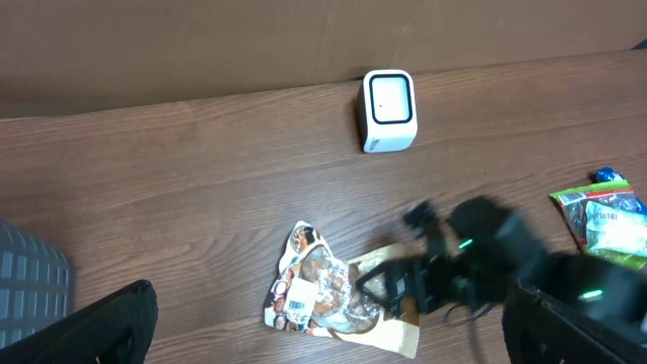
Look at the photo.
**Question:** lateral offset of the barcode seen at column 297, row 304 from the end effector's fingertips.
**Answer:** Left: 42 mm

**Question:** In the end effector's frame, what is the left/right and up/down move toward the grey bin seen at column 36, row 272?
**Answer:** Left: 321 mm, down: 175 mm

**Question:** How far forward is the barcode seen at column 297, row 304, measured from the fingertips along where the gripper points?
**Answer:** 282 mm

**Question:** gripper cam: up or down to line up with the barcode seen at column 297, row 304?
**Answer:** Down

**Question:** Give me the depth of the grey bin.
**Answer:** 360 mm

